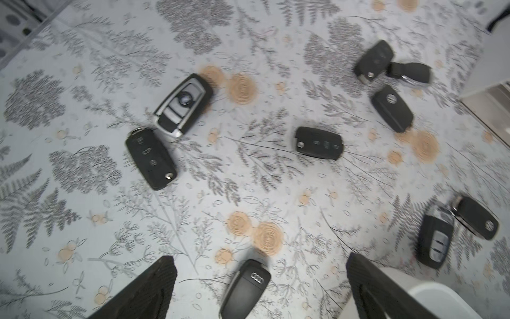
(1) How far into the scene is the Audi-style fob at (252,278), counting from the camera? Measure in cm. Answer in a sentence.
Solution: From where the picture was taken, the Audi-style fob at (252,278) is about 19.6 cm away.
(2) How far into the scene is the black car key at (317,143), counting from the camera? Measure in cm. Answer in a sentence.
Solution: From where the picture was taken, the black car key at (317,143) is about 22.6 cm away.
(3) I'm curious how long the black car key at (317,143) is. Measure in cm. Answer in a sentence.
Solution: In the real world, the longest dimension of the black car key at (317,143) is about 6.4 cm.
